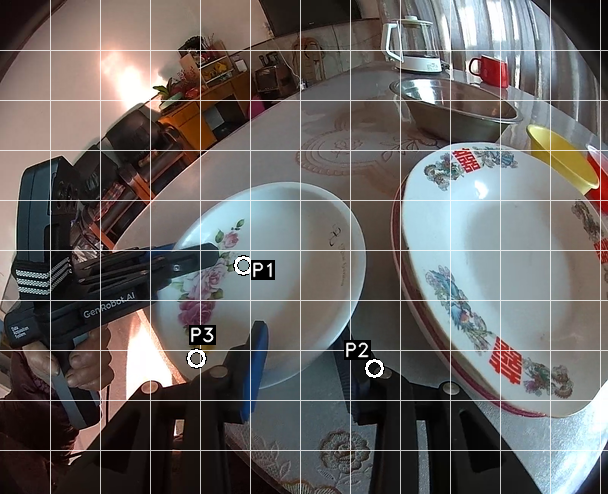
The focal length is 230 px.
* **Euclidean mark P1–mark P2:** 121 mm.
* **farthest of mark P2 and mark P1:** Mark P1.
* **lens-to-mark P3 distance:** 129 mm.
